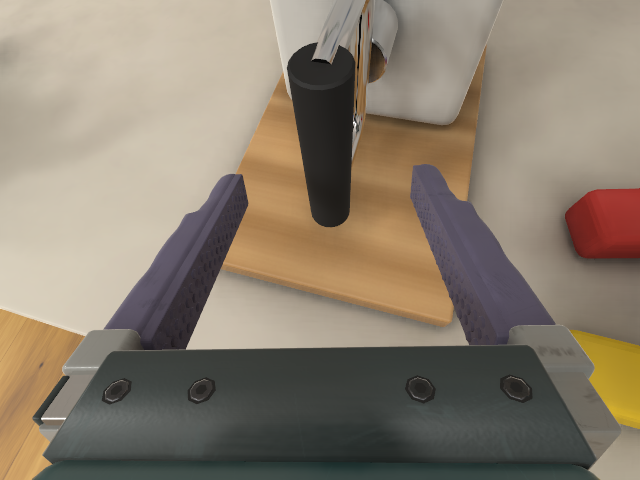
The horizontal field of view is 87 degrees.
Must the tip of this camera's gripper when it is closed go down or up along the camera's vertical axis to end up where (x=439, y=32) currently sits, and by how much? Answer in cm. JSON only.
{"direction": "up", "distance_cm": 11.4}

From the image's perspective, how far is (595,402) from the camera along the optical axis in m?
0.062

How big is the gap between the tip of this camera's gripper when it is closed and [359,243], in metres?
0.107

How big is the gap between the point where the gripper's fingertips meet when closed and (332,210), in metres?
0.052

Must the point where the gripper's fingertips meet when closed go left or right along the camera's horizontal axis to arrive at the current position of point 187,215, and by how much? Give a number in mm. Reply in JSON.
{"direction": "left", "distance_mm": 55}

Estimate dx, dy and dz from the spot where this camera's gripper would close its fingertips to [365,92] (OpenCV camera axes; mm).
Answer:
(28, -77, 72)

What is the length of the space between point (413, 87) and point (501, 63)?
6.52 inches

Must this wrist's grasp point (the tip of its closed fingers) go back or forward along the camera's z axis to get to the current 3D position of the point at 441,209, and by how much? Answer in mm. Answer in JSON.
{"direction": "back", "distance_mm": 43}

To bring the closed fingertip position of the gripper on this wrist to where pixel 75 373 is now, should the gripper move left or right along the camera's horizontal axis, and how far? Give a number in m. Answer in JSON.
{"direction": "left", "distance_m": 0.056}

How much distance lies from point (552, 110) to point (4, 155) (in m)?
0.565

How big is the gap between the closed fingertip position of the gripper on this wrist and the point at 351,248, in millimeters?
106

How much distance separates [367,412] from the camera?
2.09 inches

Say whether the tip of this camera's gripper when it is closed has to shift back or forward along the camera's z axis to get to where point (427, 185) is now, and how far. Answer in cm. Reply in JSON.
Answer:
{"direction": "back", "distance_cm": 2.6}

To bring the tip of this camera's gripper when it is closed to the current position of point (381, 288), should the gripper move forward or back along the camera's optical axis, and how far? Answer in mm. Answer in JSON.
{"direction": "forward", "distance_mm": 83}

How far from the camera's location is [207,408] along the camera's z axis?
5.5 cm

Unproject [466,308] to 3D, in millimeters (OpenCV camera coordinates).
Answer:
(40, 19, 93)

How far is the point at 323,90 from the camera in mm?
132

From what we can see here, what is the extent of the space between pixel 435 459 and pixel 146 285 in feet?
0.280

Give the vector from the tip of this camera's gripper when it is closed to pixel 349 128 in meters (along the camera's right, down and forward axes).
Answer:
(0.010, -0.026, -0.007)

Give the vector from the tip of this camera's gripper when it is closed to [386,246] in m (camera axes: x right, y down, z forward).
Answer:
(0.048, 0.032, 0.097)
